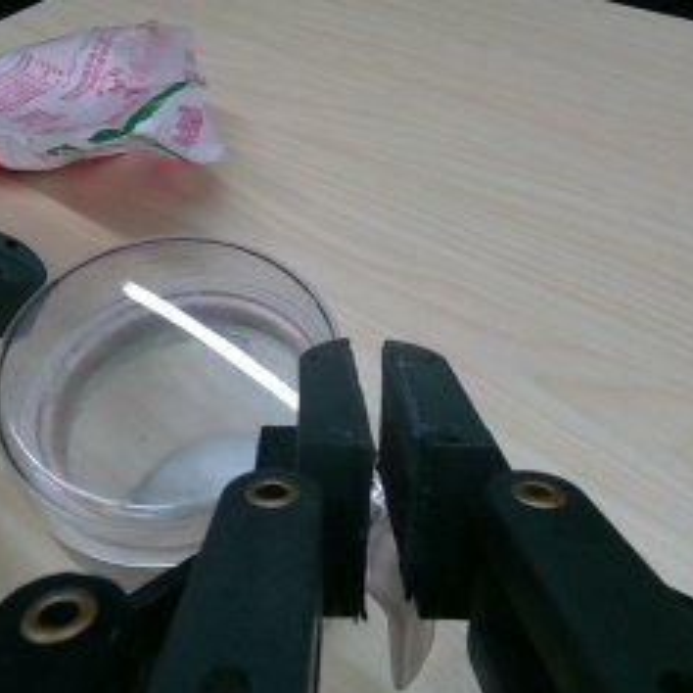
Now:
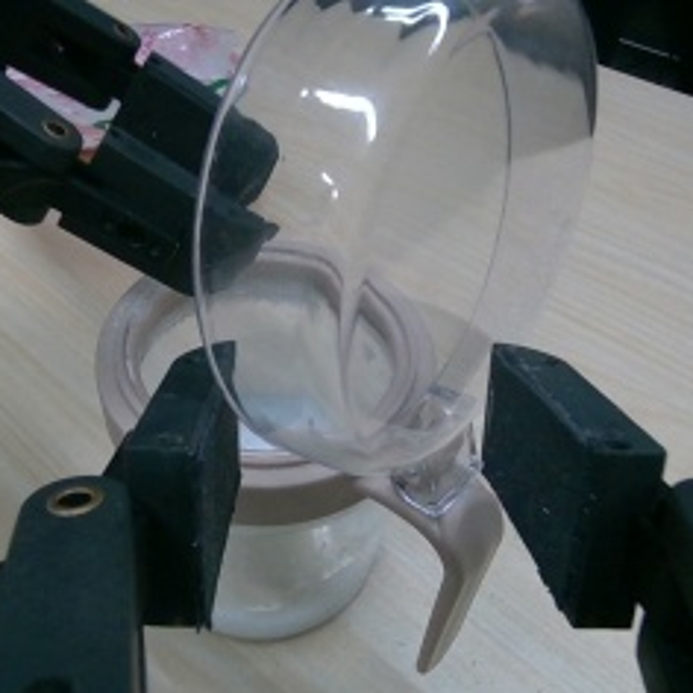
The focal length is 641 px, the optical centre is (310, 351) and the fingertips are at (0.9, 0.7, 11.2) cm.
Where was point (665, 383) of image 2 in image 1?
[660, 354]
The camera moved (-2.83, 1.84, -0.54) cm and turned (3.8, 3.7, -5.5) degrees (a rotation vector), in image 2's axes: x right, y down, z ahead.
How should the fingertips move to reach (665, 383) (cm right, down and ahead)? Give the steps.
Same point in image 1: (660, 354)
Lens distortion: small
Corrected for the turn = (660, 354) rotated by (-3.8, -3.7, 5.5) degrees = (606, 426)
Shift in x = 606 − 665 = -59 px
Pixels from centre = 606 − 310 = 296 px
Depth = (focal length × move right − pixels from centre × move ahead) ÷ shift = (641 × (-2.83) − 296 × (-0.54)) ÷ (-59) = (-1814.03 − (-159.84)) ÷ (-59) = -1654.19 ÷ (-59) = 28.0 cm
Right of the camera = (x − centre x) × depth ÷ focal length = (665 − 310) × 28.0 ÷ 641 = 15.5 cm
Down from the camera = (y − centre y) × depth ÷ focal length = (383 − 351) × 28.0 ÷ 641 = 1.4 cm
From the fingertips = (right, down, depth) − fingertips = (15.5, 1.4, 28.0) − (0.9, 0.7, 11.2) = (14.6, 0.7, 16.8) cm
Is that point where the fingertips would close? no
